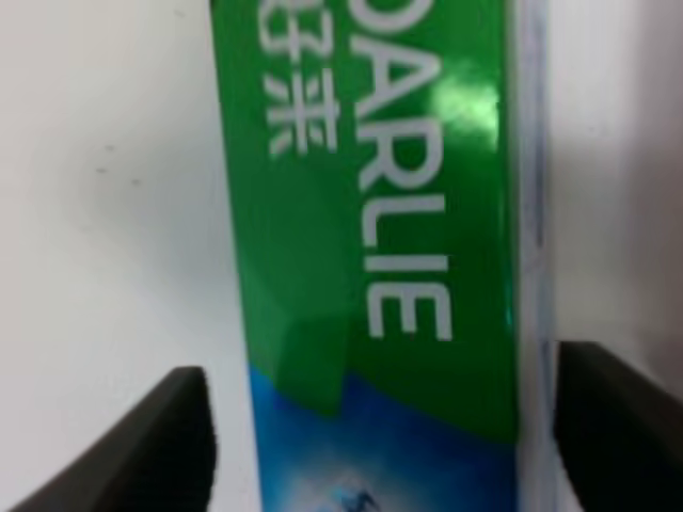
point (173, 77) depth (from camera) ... 18.7 cm
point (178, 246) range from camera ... 19.2 cm
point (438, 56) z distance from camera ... 9.6 cm
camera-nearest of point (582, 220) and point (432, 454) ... point (432, 454)
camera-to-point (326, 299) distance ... 10.8 cm
